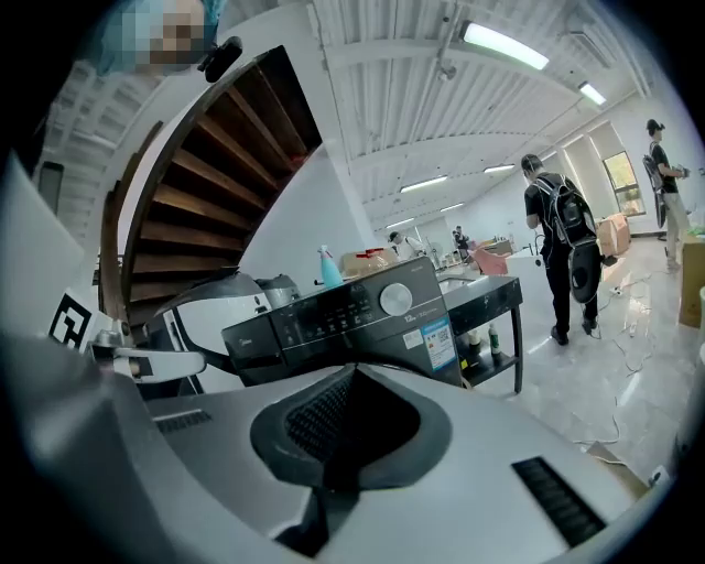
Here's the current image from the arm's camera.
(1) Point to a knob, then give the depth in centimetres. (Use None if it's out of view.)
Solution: (394, 296), 32 cm
